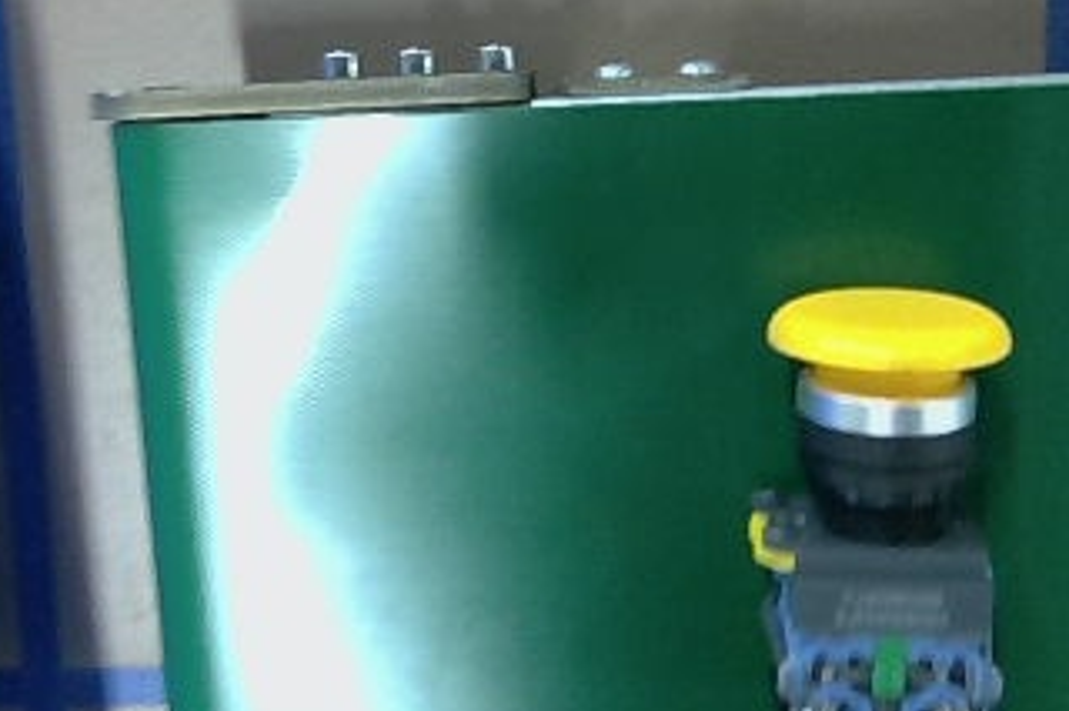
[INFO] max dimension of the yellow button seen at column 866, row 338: 0.04 m
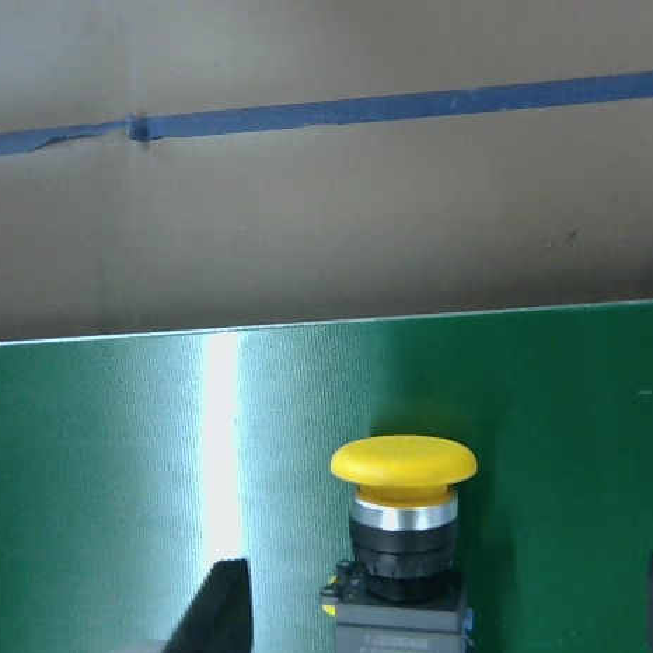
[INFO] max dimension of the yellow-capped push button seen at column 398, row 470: 0.04 m
